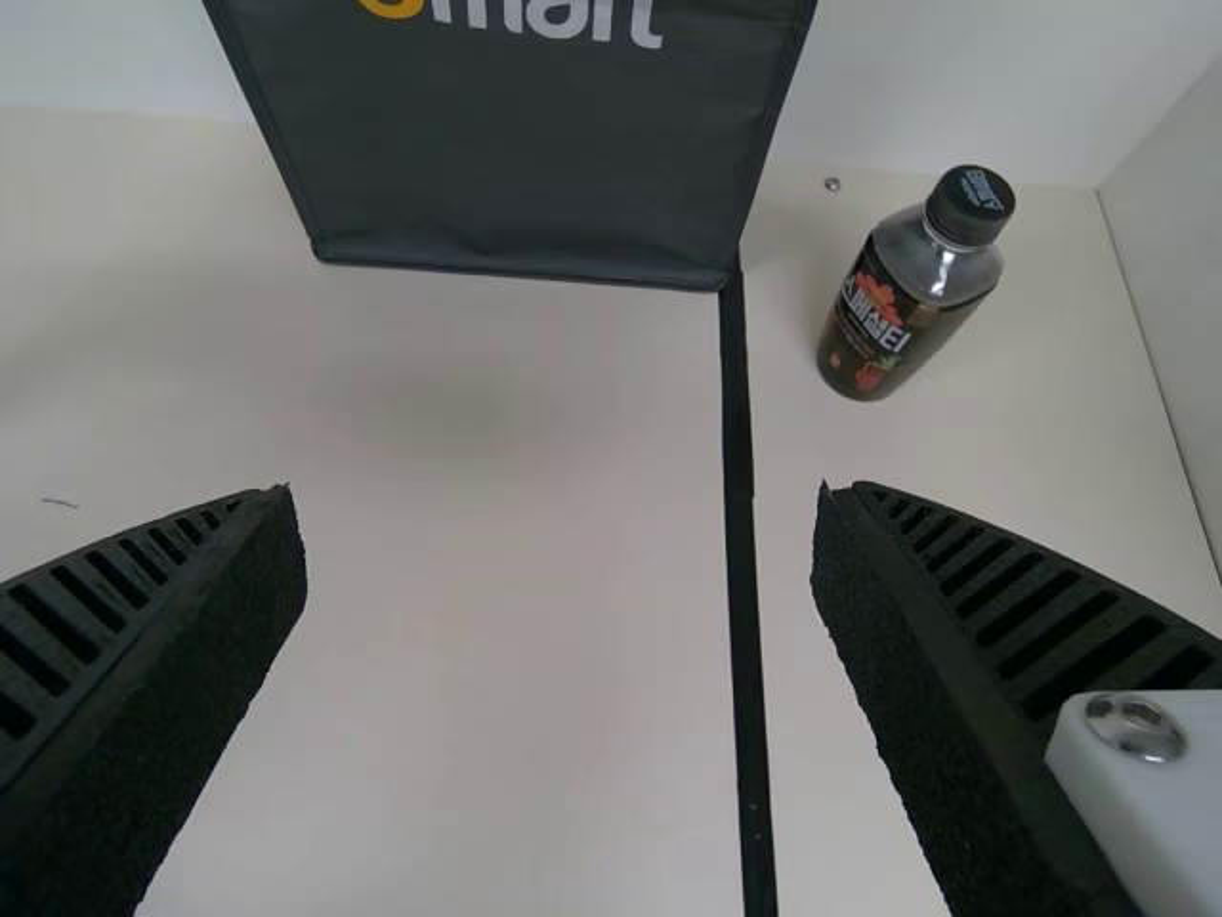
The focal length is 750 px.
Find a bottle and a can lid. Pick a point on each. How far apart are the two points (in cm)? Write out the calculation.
Bottle: pixel (927, 266), depth ~ 39.5 cm
Can lid: pixel (969, 209), depth ~ 36.7 cm
Gap across the image ~ 2.3 cm
Depth gap = 39.5 - 36.7 = 2.8 cm
Straight-line distance = sqrt(gap across the image**2 + depth gap**2) = sqrt(2.3**2 + 2.8**2) = 3.6 cm
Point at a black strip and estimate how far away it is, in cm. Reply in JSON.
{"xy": [736, 400], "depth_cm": 50.1}
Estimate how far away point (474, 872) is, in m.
0.375
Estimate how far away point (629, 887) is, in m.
0.377
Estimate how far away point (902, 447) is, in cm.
49.4
